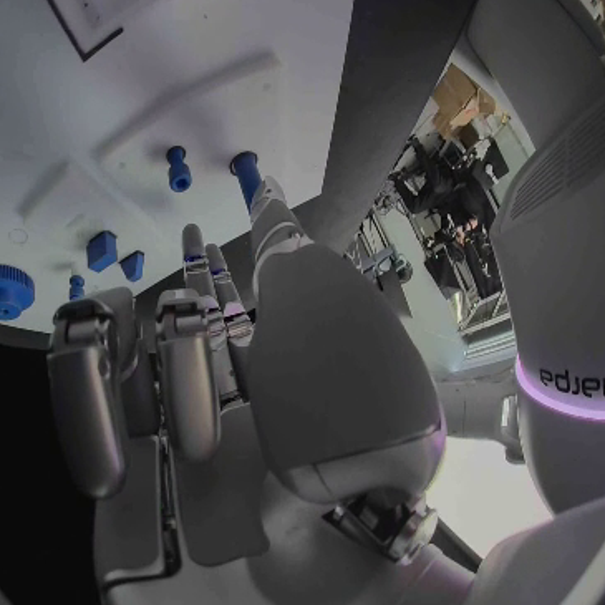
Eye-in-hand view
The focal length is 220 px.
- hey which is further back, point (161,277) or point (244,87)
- Point (161,277).
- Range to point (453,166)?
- 82.2 in.
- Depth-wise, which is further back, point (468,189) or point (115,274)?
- Point (468,189).
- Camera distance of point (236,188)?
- 6.6 in.
